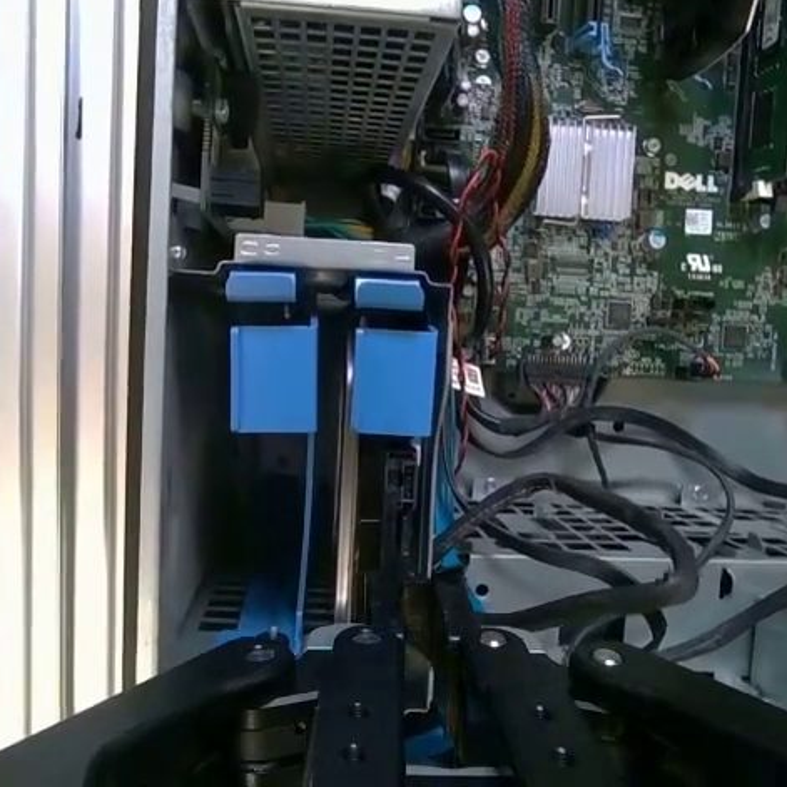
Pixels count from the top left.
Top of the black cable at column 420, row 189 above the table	10.2 centimetres
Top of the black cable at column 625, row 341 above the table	3.7 centimetres
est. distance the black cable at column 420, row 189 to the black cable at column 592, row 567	13.8 centimetres
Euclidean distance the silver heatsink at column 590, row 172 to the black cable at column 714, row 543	16.6 centimetres
